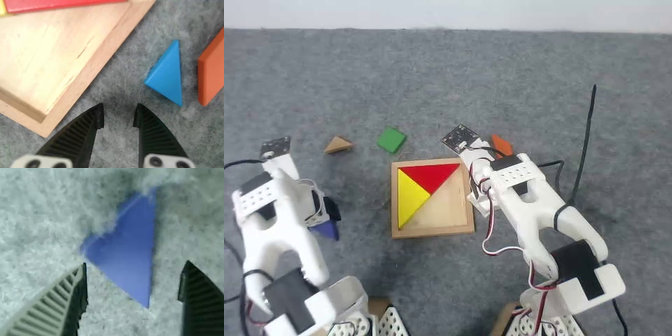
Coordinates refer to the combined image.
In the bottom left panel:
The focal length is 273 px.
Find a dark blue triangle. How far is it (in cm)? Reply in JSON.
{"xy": [128, 250], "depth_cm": 12.8}
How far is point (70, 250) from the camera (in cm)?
13.0
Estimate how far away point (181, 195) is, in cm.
12.0
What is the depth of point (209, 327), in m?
0.088
